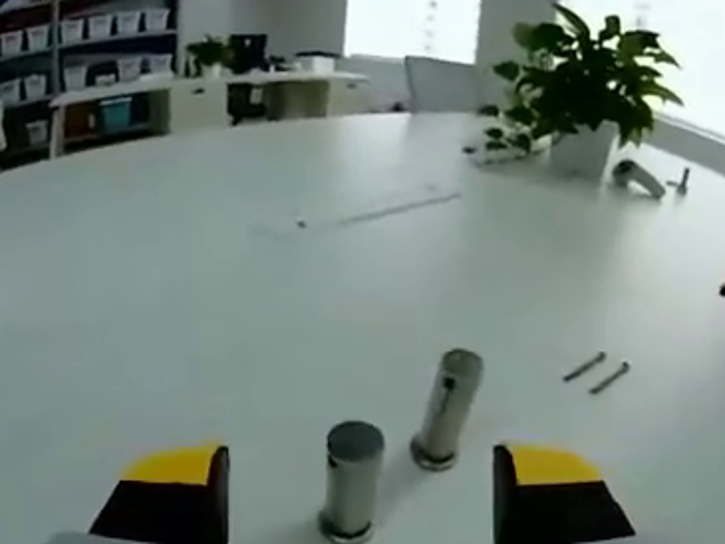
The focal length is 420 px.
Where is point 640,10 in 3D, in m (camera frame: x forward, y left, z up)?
(1.688, -1.641, 1.511)

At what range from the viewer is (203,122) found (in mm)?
2518

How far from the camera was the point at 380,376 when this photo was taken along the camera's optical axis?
9.92 inches

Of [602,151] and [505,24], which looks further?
[505,24]

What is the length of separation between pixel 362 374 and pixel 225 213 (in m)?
0.28

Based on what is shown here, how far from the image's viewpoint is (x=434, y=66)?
132.6 centimetres

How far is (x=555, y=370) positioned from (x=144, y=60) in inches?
207.66

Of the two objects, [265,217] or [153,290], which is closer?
[153,290]

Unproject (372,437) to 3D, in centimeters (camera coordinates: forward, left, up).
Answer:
(13.6, -0.4, -5.7)

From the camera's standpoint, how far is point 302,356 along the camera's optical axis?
0.26 meters

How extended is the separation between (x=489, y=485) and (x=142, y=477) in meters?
0.17

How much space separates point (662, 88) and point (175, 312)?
89.7 cm

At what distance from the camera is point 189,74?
304.4cm

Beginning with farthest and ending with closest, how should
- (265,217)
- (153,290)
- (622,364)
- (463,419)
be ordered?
(265,217), (153,290), (622,364), (463,419)

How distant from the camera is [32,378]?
20.5 cm

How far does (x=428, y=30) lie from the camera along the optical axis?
3104mm

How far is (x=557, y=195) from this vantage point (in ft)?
2.04

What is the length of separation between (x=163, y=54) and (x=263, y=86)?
5.424 feet

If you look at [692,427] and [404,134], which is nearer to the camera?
[692,427]

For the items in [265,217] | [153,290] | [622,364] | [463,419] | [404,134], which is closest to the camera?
[463,419]

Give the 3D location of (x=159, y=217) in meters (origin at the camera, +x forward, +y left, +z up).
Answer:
(0.435, 0.230, 0.062)

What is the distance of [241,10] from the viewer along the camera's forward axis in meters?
4.58

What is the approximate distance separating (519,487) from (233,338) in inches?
8.87
